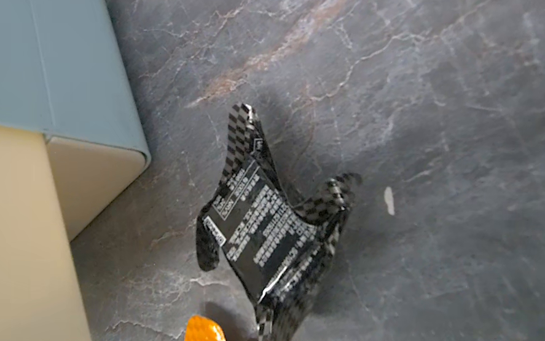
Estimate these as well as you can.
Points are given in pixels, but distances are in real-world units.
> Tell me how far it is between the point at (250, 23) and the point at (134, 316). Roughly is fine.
15 cm
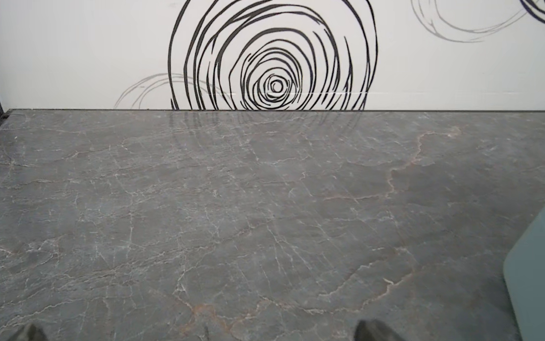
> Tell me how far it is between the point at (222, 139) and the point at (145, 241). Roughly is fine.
17 cm
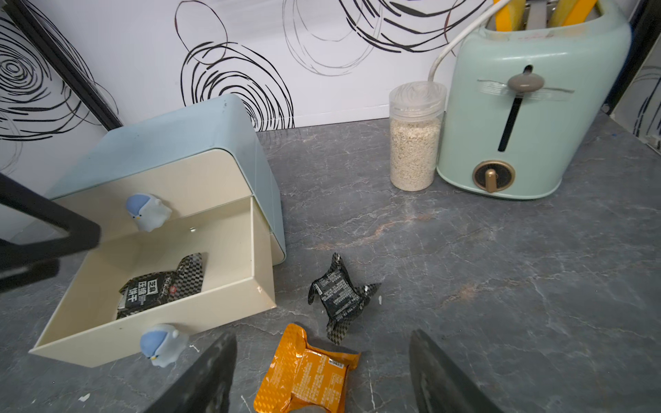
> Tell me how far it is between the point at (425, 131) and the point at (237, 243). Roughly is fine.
25 cm
